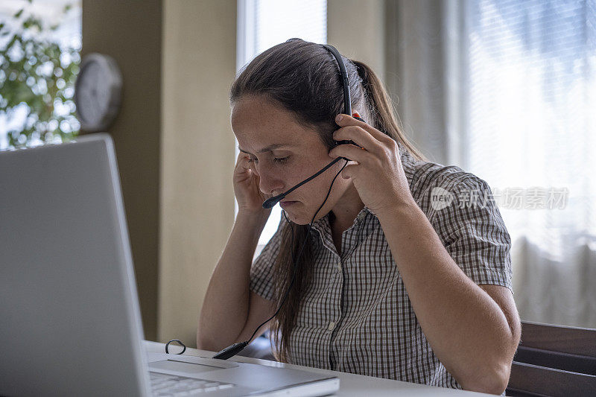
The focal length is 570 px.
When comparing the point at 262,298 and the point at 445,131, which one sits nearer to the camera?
the point at 262,298

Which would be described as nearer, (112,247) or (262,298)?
(112,247)

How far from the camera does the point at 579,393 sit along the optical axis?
2.84 feet

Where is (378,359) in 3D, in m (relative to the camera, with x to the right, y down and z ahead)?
(0.14, 0.28, 1.00)

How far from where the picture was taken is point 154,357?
0.85 meters

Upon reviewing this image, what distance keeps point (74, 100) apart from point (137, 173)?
568 millimetres

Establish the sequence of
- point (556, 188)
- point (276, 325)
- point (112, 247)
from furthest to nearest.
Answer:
point (556, 188)
point (276, 325)
point (112, 247)

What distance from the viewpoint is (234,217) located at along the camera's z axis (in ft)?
8.52

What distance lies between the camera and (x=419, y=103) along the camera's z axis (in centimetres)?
208

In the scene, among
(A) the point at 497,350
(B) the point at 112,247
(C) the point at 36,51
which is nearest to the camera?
(B) the point at 112,247

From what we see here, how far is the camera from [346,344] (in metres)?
1.02

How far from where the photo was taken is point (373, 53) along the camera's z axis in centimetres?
217

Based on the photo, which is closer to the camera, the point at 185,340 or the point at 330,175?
the point at 330,175

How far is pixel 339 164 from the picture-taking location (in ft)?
3.59

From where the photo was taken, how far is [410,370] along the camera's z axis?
39.4 inches

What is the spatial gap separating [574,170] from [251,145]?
3.81ft

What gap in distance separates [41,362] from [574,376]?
2.50 ft

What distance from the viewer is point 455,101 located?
2020mm

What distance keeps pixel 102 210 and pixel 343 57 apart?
2.79 feet

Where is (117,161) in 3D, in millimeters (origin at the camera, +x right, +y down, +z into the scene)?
(-800, -165, 2514)

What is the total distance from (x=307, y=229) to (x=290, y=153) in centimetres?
25

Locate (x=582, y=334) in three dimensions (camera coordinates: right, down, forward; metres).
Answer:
(0.49, 0.24, 0.99)

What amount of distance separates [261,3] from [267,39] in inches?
7.5
